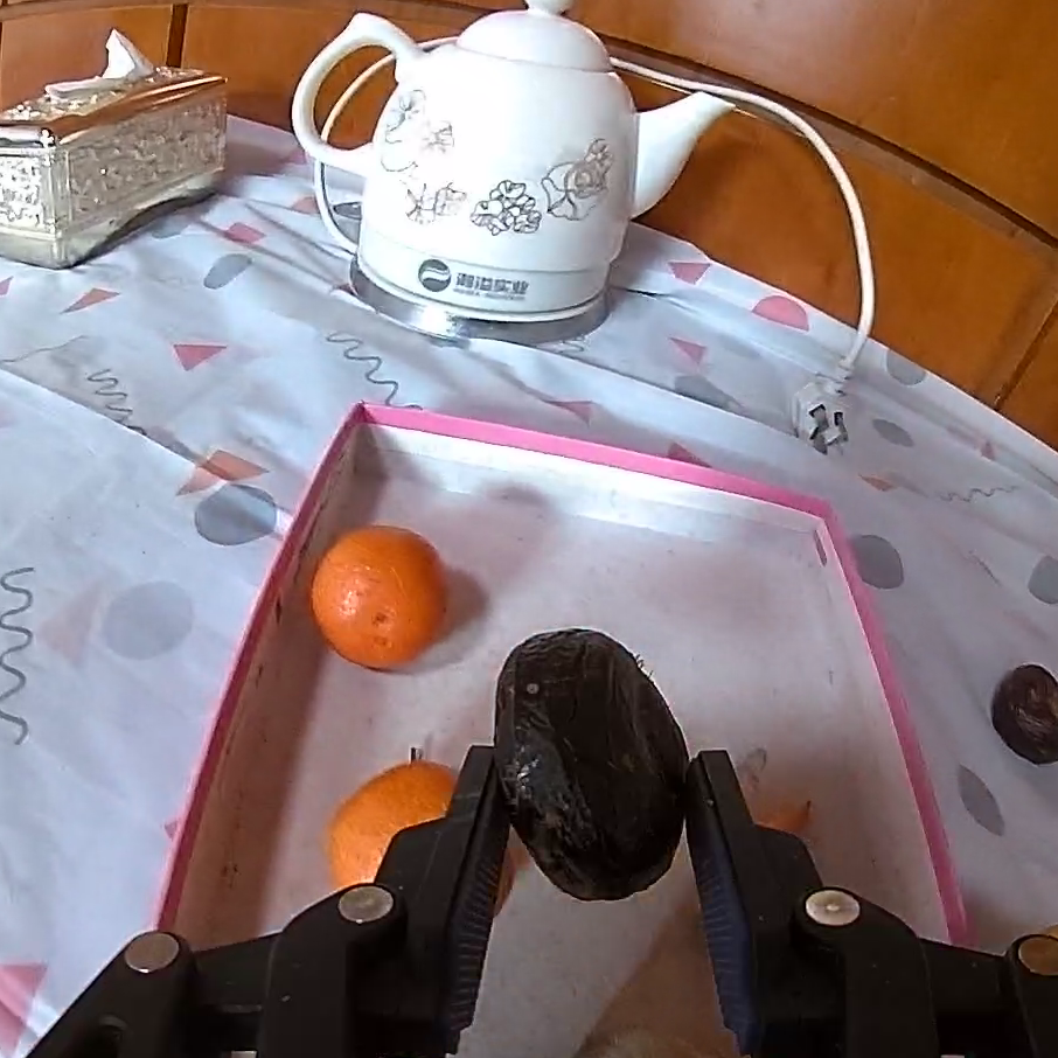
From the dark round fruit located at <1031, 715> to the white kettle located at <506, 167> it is 332mm.
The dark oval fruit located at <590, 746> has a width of 29mm.
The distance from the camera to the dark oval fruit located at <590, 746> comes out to 100mm.
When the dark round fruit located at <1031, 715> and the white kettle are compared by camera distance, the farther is the white kettle.
